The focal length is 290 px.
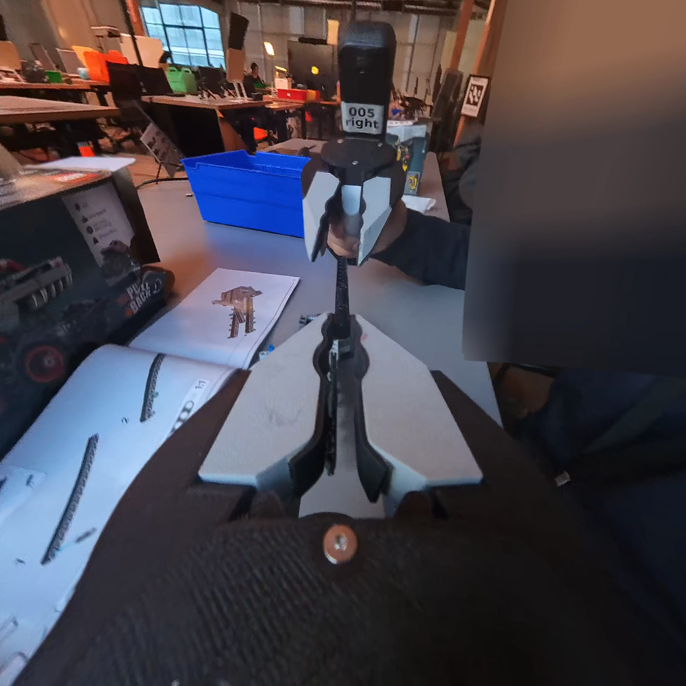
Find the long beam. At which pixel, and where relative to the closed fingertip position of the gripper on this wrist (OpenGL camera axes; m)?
(341,289), offset (-0.001, 0.017, -0.021)

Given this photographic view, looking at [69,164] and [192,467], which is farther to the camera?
[69,164]

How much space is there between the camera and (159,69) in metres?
2.851

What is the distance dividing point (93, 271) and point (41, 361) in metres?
0.084

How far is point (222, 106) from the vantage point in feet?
7.660

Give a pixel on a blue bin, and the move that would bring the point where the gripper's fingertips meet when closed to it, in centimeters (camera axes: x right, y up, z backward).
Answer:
(251, 197), offset (-16.2, 24.3, -35.8)

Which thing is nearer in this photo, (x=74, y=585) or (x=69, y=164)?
(x=74, y=585)

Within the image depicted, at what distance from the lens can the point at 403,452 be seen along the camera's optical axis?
0.069 meters

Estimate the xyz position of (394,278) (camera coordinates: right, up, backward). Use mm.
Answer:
(79, 99, -444)

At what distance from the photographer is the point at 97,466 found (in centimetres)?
19.8

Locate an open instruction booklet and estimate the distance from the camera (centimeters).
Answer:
(110,409), 22.3 centimeters

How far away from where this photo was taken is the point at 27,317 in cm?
20.8

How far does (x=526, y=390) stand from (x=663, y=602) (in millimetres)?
1322

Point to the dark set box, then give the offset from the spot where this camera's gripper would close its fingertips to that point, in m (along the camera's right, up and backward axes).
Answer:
[54,278], offset (-0.223, 0.035, -0.071)

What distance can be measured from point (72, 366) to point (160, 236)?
343 mm

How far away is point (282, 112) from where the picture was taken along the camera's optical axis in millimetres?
4084

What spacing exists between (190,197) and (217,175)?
0.245 m

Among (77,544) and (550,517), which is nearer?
(550,517)

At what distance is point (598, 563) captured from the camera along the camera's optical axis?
20.9 centimetres

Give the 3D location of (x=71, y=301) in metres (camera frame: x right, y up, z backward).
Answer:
(-0.225, 0.034, -0.239)

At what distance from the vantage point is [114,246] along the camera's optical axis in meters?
0.273
